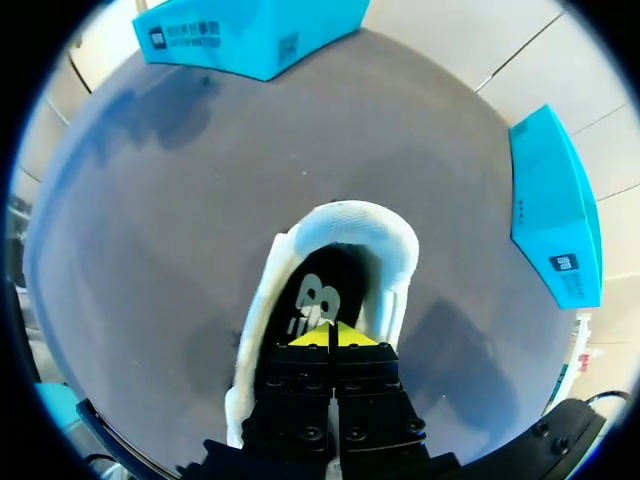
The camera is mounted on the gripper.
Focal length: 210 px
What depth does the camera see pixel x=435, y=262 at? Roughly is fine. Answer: Somewhere near 20 cm.
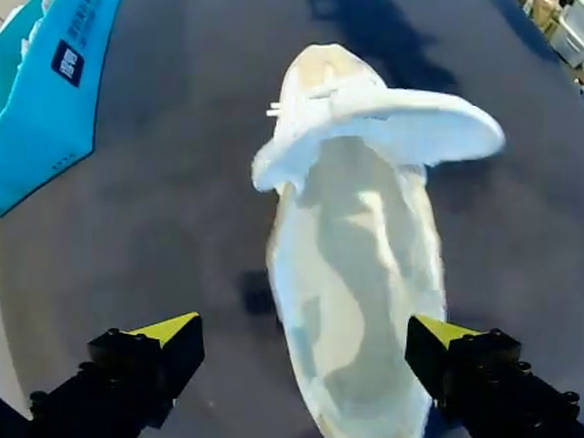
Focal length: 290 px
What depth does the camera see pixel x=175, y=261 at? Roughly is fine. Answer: Somewhere near 25 cm.
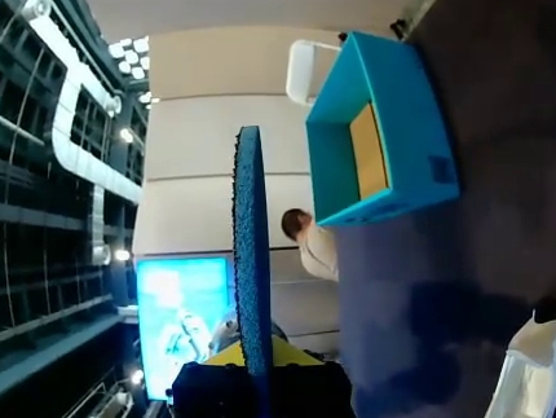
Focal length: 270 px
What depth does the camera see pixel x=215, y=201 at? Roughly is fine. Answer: Somewhere near 206 cm.
